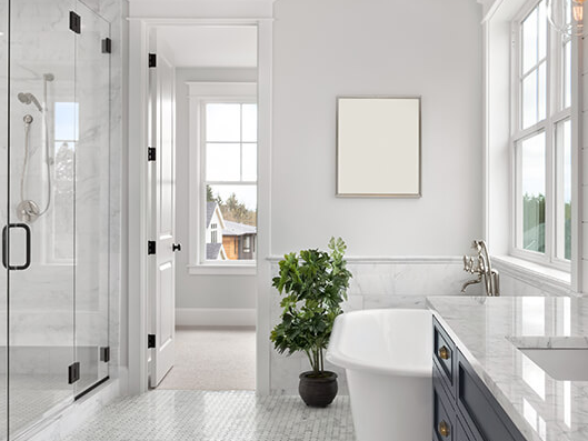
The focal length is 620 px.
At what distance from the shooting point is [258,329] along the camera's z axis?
3873 millimetres

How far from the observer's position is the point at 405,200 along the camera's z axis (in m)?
3.83

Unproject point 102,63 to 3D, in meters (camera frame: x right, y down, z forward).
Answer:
(-1.13, -0.93, 3.79)

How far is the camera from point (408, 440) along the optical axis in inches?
92.1

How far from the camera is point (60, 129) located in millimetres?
3246

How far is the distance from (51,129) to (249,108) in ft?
10.6

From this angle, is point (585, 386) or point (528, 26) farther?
point (528, 26)

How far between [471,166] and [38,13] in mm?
2515

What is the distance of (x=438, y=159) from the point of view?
150 inches

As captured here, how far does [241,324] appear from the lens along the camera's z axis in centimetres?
618

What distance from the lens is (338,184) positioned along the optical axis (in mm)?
3824

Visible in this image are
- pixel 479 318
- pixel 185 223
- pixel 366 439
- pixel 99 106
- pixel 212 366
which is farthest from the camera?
pixel 185 223

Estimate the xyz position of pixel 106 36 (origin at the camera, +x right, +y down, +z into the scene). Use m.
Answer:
(-1.12, -1.11, 3.84)

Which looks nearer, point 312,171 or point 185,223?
point 312,171

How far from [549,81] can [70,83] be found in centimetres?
245

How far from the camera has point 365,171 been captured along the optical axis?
3823mm

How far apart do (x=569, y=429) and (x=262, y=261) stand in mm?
3085

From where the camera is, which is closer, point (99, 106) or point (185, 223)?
point (99, 106)

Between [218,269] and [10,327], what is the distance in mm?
3388

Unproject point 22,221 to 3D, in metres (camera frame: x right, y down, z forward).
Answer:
(-1.21, 0.01, 2.88)

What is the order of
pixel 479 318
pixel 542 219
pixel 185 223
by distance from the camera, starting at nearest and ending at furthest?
pixel 479 318
pixel 542 219
pixel 185 223

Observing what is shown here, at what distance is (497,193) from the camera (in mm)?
3716

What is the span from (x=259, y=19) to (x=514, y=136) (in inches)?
66.9
